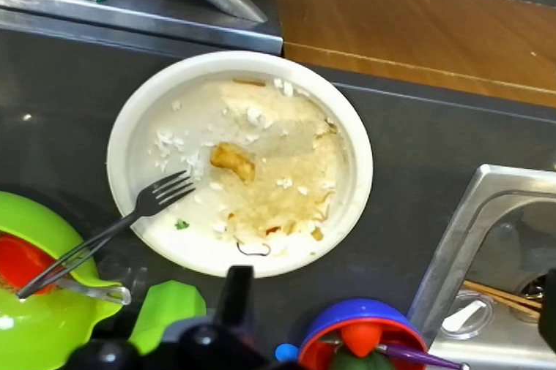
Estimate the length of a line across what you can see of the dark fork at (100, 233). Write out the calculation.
True size ≈ 14.8 cm
Opposite edges: (34, 277), (188, 176)
Size in pixels = √((188 - 34)² + (277 - 176)²) = 184 px
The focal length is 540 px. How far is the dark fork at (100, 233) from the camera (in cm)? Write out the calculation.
Distance = focal length · true size / size in pixels = 540 · 14.8 / 184 = 43.4 cm
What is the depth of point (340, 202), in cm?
49.4
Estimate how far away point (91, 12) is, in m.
0.434
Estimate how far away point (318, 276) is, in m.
0.563
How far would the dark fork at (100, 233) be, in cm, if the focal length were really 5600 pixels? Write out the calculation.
Distance = focal length · true size / size in pixels = 5600 · 14.8 / 184 = 450.4 cm
